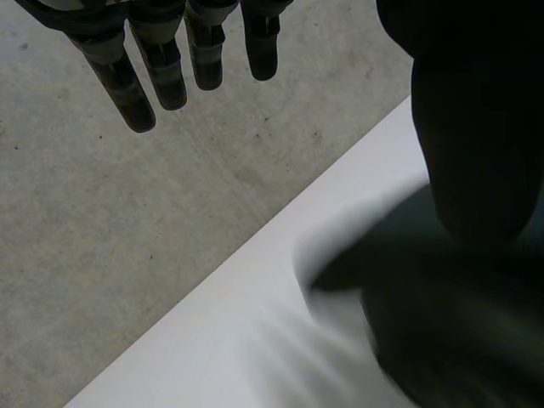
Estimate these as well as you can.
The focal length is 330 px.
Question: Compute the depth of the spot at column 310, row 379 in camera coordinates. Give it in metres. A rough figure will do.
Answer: 0.29 m

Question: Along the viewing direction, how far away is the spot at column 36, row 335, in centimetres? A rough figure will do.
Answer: 55 cm

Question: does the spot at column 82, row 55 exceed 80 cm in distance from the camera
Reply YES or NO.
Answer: NO

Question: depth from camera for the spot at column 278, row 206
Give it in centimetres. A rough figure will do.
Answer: 71 cm

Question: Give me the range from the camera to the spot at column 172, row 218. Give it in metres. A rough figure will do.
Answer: 0.62 m

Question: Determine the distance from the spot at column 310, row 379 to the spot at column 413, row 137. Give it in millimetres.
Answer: 450 mm

